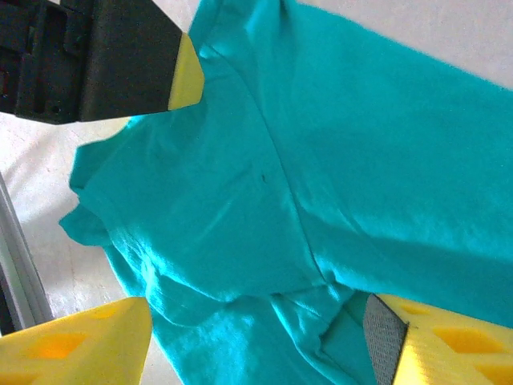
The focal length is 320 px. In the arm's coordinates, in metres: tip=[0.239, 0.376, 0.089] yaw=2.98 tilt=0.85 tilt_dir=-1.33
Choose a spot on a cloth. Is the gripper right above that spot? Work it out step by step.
Cloth: pixel (337, 170)
Where the gripper would land: (315, 304)
Gap right in the image ≈ 0.017 m
Gap up in the image ≈ 0.066 m
Image right, in the arm's axes = (cos(yaw), sin(yaw)) = (cos(2.98), sin(2.98)) = (-0.987, 0.161)
Image up, in the arm's axes = (-sin(yaw), cos(yaw)) = (-0.161, -0.987)
Move = gap right * image right + gap up * image up = 0.017 * (-0.987, 0.161) + 0.066 * (-0.161, -0.987) = (-0.027, -0.062) m
New position = tip + move = (0.239, 0.376) + (-0.027, -0.062) = (0.212, 0.314) m
Distance to move = sqrt((-0.027)^2 + (-0.062)^2) = 0.068 m
Lined up (within 0.02 m)? 0.068 >= 0.02, so no
